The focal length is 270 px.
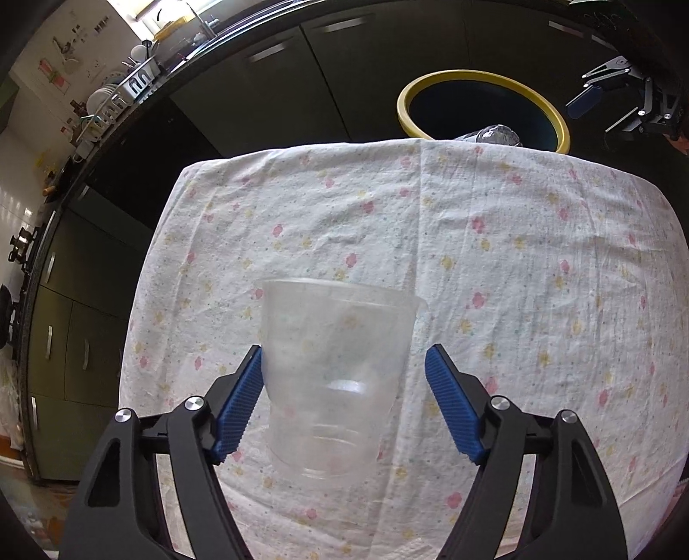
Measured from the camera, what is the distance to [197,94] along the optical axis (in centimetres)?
48.7

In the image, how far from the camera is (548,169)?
146 millimetres

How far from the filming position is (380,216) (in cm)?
17.3

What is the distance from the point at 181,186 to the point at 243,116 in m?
0.529

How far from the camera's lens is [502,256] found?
0.459 ft

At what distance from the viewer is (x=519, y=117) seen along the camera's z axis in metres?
0.278

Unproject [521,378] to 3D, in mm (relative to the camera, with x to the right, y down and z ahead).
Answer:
(98, 51, 115)

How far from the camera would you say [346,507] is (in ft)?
0.378

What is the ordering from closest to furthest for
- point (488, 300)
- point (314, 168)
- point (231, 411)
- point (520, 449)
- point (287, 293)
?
1. point (520, 449)
2. point (231, 411)
3. point (287, 293)
4. point (488, 300)
5. point (314, 168)

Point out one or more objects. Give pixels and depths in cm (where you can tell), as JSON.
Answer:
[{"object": "clear plastic cup", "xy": [336, 375]}, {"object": "flowered tablecloth", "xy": [495, 241], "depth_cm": 14.4}, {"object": "bin", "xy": [435, 82], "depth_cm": 29.2}]

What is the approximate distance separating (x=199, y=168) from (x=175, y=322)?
0.529 feet

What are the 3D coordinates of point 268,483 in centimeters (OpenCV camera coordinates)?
(-4.7, 12.9, 13.2)

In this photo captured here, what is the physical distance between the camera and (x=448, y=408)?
0.278ft

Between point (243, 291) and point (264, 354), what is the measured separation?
0.088 meters

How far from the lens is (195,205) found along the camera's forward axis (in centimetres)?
22.0

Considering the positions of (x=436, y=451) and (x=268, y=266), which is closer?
(x=436, y=451)

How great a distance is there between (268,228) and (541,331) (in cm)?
20.1

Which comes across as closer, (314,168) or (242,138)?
(314,168)
